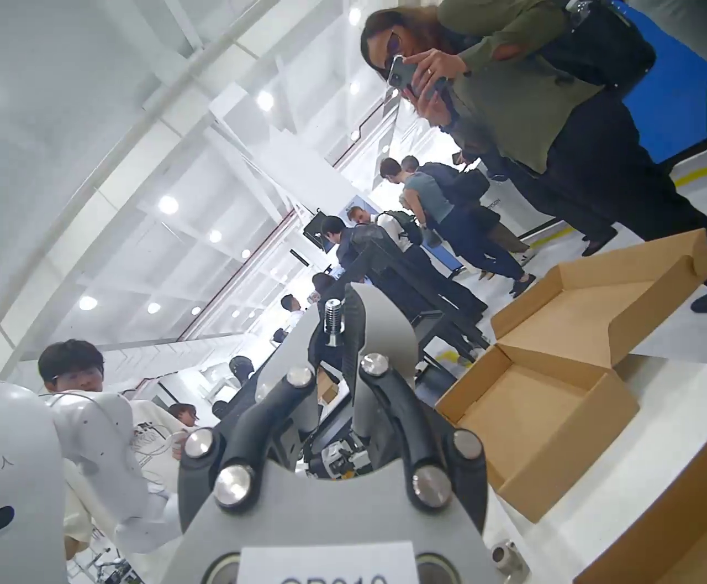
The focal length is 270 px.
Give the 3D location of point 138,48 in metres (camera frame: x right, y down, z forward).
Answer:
(-1.360, -1.612, 1.560)

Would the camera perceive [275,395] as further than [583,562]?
No

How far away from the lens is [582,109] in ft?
1.960

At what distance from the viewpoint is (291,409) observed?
0.077 meters

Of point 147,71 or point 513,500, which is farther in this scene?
point 147,71

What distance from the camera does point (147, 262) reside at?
3.129 metres

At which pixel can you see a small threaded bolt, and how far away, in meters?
(332, 326), 0.118 meters

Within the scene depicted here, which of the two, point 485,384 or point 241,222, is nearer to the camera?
point 485,384

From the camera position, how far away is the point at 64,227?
6.278 ft

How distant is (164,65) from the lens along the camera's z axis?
171.1 cm

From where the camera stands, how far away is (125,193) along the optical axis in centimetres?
188.5

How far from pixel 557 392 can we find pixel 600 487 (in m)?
0.185

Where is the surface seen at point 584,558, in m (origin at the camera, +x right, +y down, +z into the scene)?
(0.253, 0.278, 0.240)

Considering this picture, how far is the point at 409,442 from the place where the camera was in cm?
6.5

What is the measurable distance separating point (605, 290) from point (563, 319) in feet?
0.322

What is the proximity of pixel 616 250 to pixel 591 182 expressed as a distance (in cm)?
35.0

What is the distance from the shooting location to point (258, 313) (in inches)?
214.39

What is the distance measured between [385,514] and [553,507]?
0.425 metres
